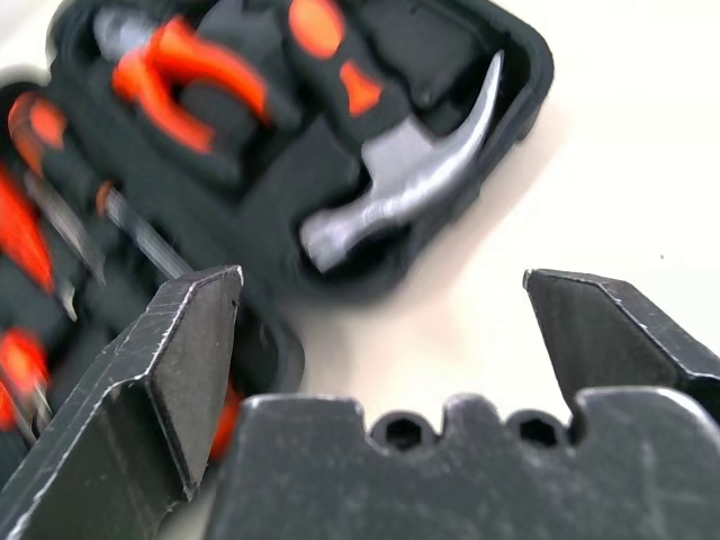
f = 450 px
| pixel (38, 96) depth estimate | 22.0 centimeters. |
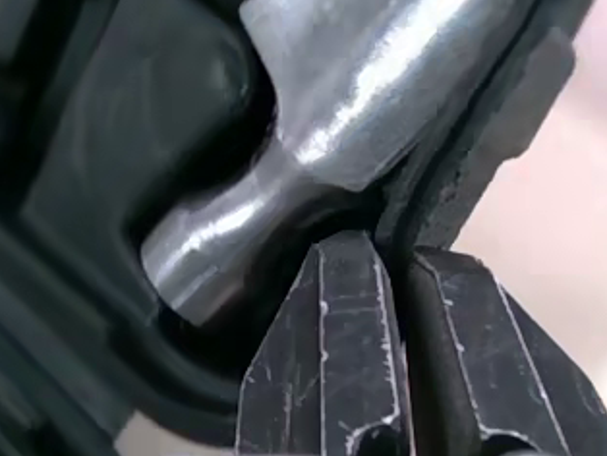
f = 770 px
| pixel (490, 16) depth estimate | 8.2 centimeters. |
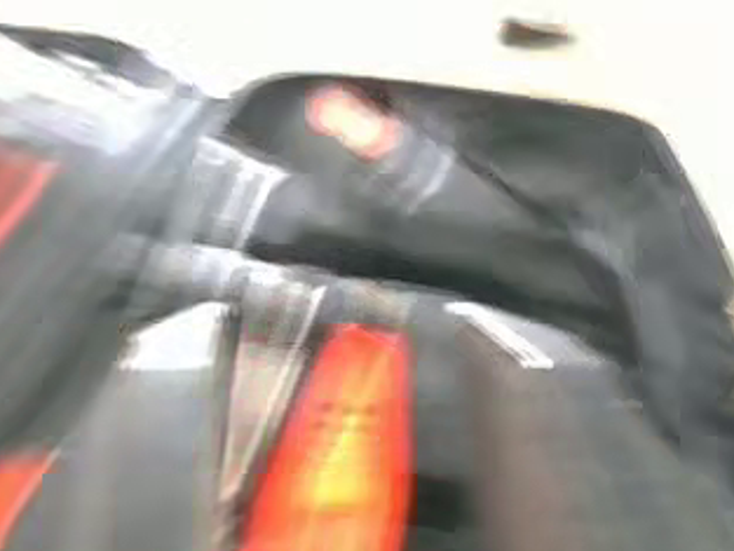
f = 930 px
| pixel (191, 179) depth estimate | 24.0 centimeters. |
